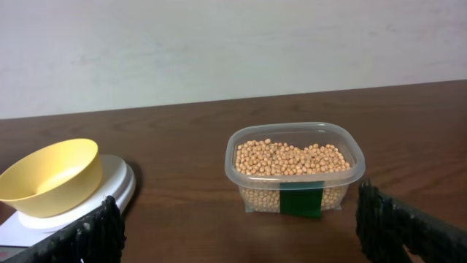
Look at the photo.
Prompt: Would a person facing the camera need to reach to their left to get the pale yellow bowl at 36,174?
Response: no

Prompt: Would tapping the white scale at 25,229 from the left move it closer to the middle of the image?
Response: yes

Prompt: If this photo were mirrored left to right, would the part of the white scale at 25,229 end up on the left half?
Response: no

